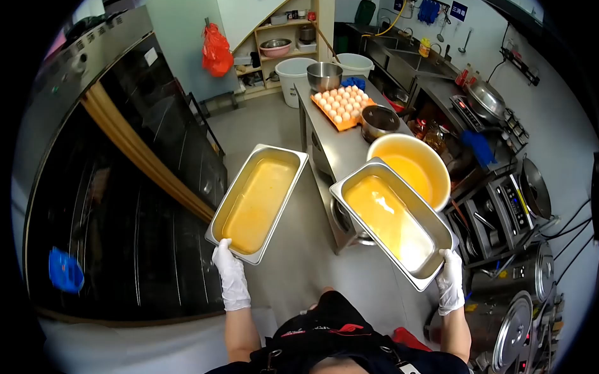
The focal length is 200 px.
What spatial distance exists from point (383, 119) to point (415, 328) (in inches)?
58.98

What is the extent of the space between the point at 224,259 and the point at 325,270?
1012 millimetres

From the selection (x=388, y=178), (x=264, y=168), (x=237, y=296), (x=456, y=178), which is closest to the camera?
(x=237, y=296)

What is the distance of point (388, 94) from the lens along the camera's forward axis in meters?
1.96

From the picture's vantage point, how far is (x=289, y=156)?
569mm

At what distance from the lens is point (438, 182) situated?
637 millimetres

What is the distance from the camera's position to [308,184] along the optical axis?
4.993ft

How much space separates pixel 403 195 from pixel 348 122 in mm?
529

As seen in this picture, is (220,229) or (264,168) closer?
(220,229)

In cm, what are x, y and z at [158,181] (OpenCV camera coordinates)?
(-60.7, -3.2, 68.0)

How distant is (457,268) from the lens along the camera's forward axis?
29.0 cm

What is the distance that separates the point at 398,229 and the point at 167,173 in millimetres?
915

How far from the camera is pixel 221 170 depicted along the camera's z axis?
149.8 centimetres

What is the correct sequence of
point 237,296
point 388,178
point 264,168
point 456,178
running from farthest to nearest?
point 456,178, point 264,168, point 388,178, point 237,296

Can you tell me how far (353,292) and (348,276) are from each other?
12.2 centimetres

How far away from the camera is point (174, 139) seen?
1955 millimetres

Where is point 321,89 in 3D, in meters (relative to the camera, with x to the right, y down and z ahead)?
(0.118, -0.561, 1.011)

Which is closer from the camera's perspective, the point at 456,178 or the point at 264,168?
the point at 264,168

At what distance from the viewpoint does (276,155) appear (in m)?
0.57

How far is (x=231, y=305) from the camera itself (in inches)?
13.68

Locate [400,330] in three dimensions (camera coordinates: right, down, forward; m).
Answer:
(0.688, 0.993, 0.939)

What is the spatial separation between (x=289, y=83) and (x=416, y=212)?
1.94 m
